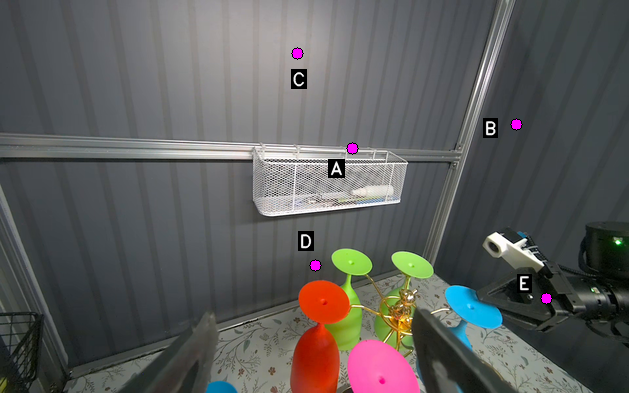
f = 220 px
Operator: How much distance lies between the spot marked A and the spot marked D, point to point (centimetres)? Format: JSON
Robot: {"answer_cm": 37.4}
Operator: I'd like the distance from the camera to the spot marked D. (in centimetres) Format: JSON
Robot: {"answer_cm": 73.5}
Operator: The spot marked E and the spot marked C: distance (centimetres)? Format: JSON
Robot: {"answer_cm": 59.3}
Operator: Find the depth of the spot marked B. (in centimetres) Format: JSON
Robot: {"answer_cm": 69.3}
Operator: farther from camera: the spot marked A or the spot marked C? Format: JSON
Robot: {"answer": "spot marked A"}
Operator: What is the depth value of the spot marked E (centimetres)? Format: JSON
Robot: {"answer_cm": 31.1}
